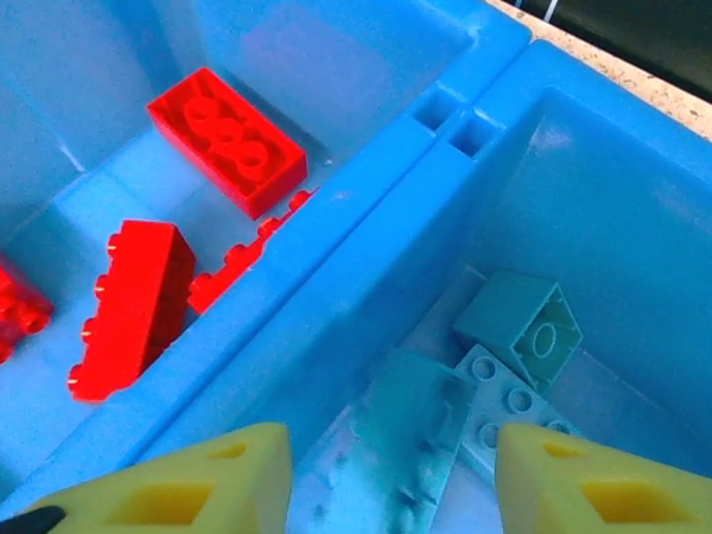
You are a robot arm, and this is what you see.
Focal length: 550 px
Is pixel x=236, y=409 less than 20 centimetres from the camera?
Yes

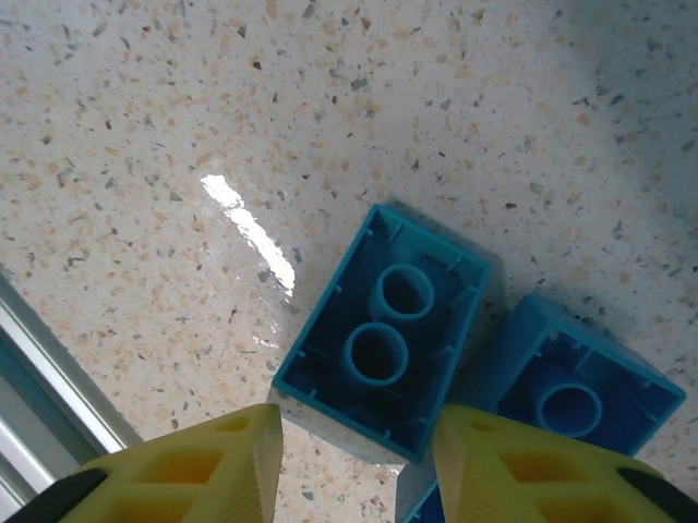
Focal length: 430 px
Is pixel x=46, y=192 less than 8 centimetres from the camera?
No

